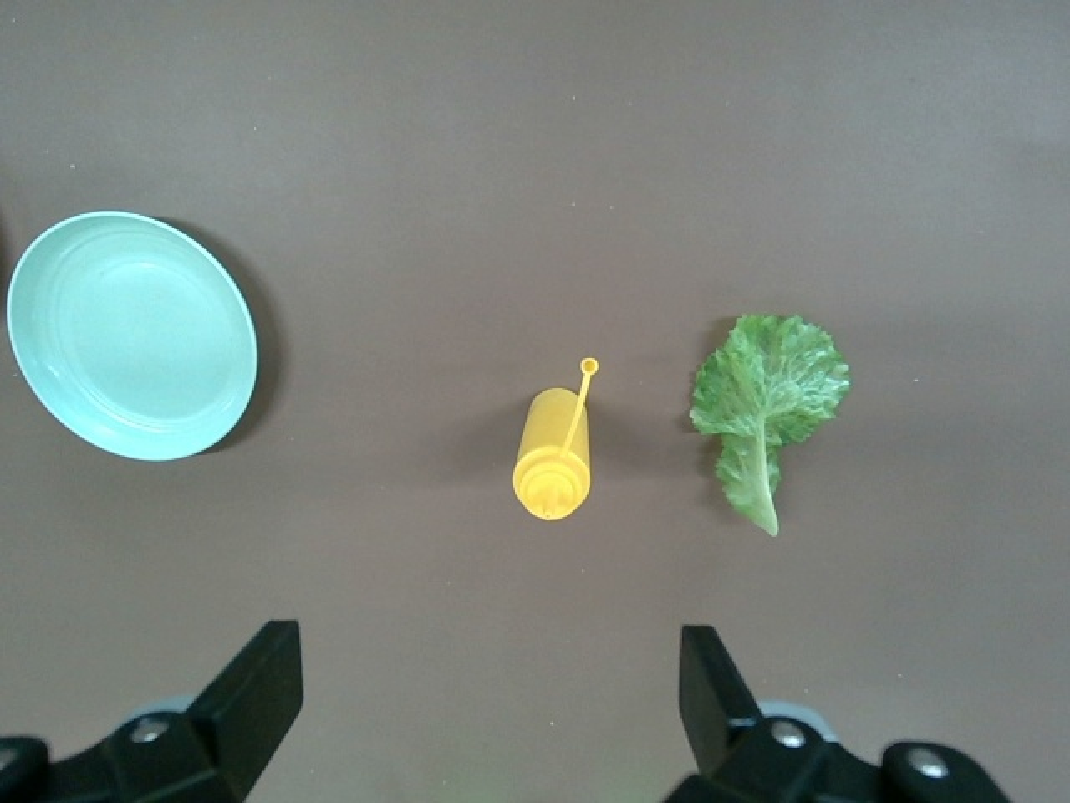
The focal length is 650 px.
1. Say which is nearer to the lens: the green lettuce leaf or the yellow squeeze bottle.
Closer: the yellow squeeze bottle
2. For a two-finger grasp, how wide is the mint-green plate?
Maybe 199 millimetres.
3. How far off is the mint-green plate from whoever took this picture?
I'd estimate 524 millimetres.
